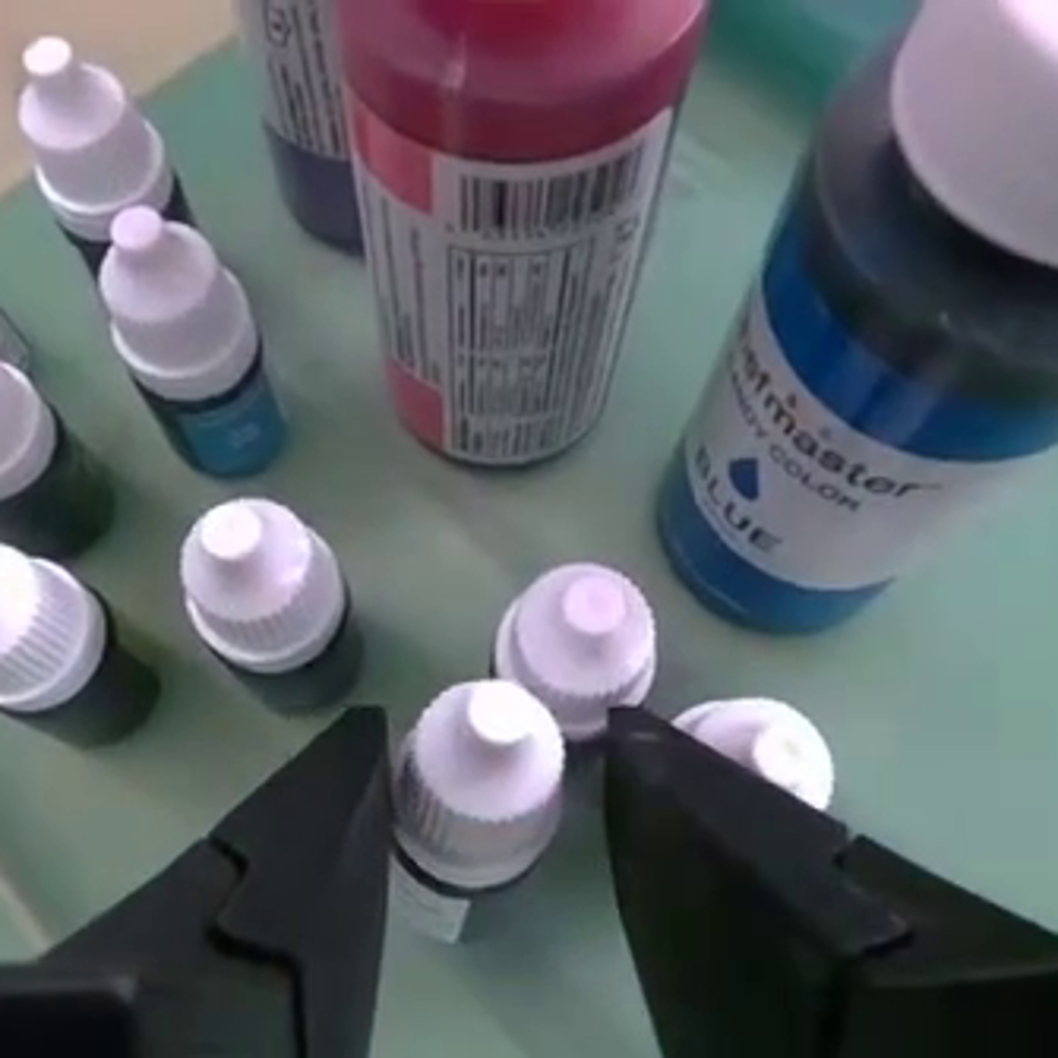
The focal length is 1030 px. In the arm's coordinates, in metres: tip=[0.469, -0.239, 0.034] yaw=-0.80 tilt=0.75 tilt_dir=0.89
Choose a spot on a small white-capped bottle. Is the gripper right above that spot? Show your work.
Small white-capped bottle: pixel (475, 769)
Where the gripper would land: (508, 748)
Offset right in the picture ≈ -0.003 m
Offset up in the picture ≈ -0.004 m
Picture right, in the arm's axes = (cos(yaw), sin(yaw)) = (cos(-0.80), sin(-0.80)) = (0.697, -0.717)
Picture up, in the arm's axes = (-sin(yaw), cos(yaw)) = (0.717, 0.697)
Move = offset right * picture right + offset up * picture up = -0.003 * (0.697, -0.717) + (-0.004) * (0.717, 0.697) = (-0.005, -0.001) m
Target = tip + move = (0.469, -0.239) + (-0.005, -0.001) = (0.464, -0.240) m
Distance to move = sqrt((-0.005)^2 + (-0.001)^2) = 0.005 m
Lined up (within 0.02 m)? 0.005 < 0.02, so yes
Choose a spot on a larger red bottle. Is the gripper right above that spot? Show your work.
Larger red bottle: pixel (506, 191)
Where the gripper would land: (508, 748)
Offset right in the picture ≈ 0.002 m
Offset up in the picture ≈ 0.048 m
Picture right, in the arm's axes = (cos(yaw), sin(yaw)) = (cos(-0.80), sin(-0.80)) = (0.697, -0.717)
Picture up, in the arm's axes = (-sin(yaw), cos(yaw)) = (0.717, 0.697)
Move = offset right * picture right + offset up * picture up = 0.002 * (0.697, -0.717) + 0.048 * (0.717, 0.697) = (0.036, 0.032) m
Target = tip + move = (0.469, -0.239) + (0.036, 0.032) = (0.505, -0.207) m
Distance to move = sqrt(0.036^2 + 0.032^2) = 0.048 m
Lined up (within 0.02 m)? 0.048 >= 0.02, so no
